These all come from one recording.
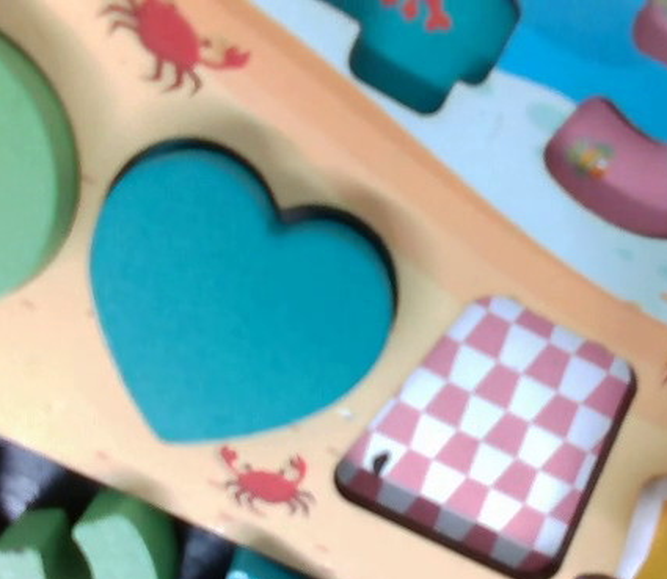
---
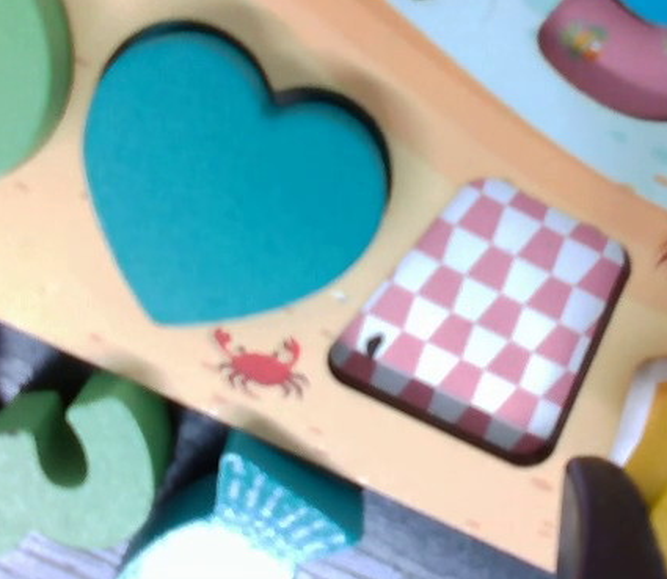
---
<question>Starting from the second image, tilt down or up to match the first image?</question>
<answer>up</answer>
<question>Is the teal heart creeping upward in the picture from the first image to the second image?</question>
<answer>yes</answer>
